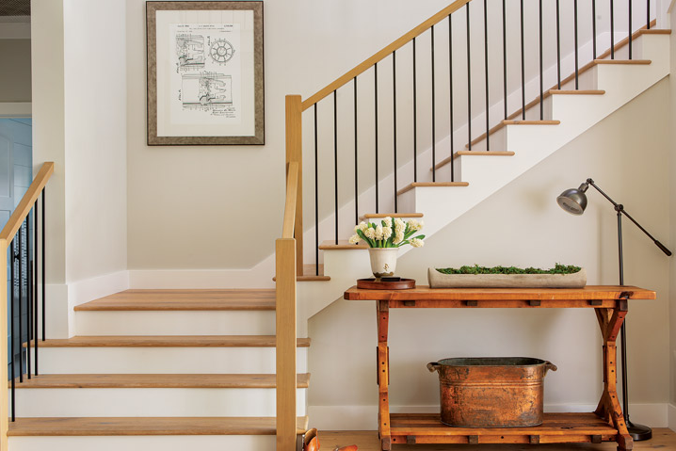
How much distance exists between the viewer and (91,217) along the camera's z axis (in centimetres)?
376

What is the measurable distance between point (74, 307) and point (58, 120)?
39.2 inches

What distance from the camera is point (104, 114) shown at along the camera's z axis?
4.03 meters

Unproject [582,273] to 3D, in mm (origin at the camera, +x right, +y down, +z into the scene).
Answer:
(1203, 237, 3138)

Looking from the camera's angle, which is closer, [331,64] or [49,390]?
[49,390]

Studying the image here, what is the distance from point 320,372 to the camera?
364 centimetres

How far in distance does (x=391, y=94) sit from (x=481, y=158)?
49.6 inches

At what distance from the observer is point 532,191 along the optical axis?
360 centimetres

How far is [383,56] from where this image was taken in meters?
3.45

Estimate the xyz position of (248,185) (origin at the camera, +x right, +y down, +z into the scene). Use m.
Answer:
(-0.64, -0.29, 4.53)

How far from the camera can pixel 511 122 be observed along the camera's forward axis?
3.46m

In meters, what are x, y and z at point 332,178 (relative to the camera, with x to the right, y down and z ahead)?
(-0.04, -0.34, 4.58)

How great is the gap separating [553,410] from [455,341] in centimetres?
67

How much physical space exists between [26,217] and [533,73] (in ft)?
11.1

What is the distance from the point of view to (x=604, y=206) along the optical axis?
143 inches

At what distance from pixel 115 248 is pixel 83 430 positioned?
1623mm

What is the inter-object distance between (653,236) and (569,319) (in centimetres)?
67

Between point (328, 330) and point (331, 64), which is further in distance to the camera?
point (331, 64)

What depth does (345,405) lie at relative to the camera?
3.63 metres

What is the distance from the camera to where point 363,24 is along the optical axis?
4508 mm

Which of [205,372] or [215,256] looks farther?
[215,256]

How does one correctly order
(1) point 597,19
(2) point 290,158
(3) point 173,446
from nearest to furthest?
(3) point 173,446 < (2) point 290,158 < (1) point 597,19

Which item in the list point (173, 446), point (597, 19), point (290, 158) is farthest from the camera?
point (597, 19)
